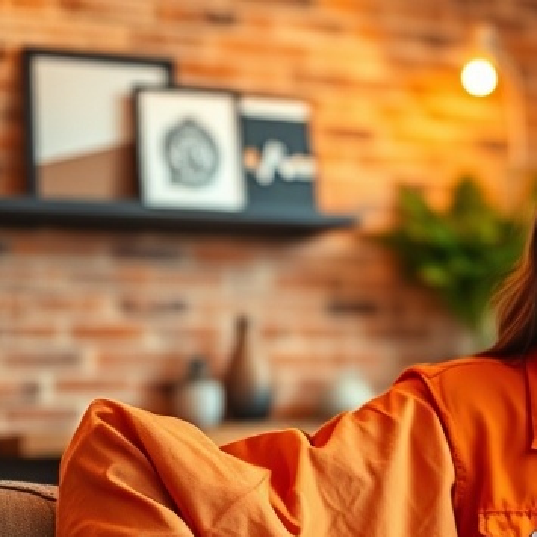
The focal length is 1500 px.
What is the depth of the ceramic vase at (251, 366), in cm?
423.8
